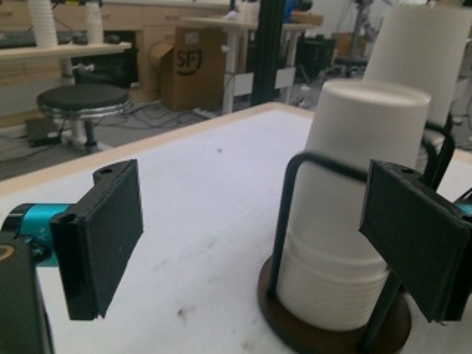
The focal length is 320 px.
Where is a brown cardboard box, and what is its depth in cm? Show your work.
Position in the image: (192, 59)
Edges: (188, 28), (188, 109)
Size in pixels = 109 - 28 = 81 px
Actual size ~ 62.2 cm
Depth = focal length * actual size / size in pixels = 320 * 62.2 / 81 = 245.7 cm
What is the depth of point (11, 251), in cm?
6.3
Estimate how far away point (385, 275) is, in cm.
19.4
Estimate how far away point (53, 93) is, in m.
1.124
